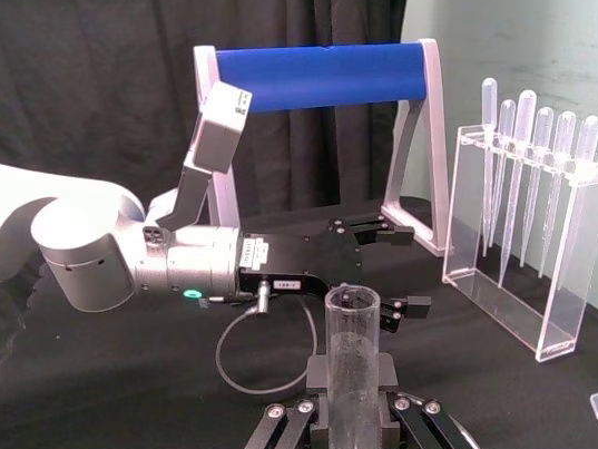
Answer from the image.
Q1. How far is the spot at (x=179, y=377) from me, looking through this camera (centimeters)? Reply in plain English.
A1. From the viewpoint of this photo, the spot at (x=179, y=377) is 40.7 cm away.

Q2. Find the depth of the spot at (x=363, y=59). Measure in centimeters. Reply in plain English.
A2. From the lens, the spot at (x=363, y=59) is about 50.8 cm away.

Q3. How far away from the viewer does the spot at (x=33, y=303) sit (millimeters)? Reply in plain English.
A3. The spot at (x=33, y=303) is at a depth of 527 mm.

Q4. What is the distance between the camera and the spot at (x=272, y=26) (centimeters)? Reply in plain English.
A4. In this image, the depth of the spot at (x=272, y=26) is roughly 96.4 cm.

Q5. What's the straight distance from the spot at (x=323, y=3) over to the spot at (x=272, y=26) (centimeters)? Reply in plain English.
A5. Going straight from the spot at (x=323, y=3) to the spot at (x=272, y=26) covers 15.0 cm.

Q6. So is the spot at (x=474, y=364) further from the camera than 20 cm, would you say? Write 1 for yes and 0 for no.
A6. 1

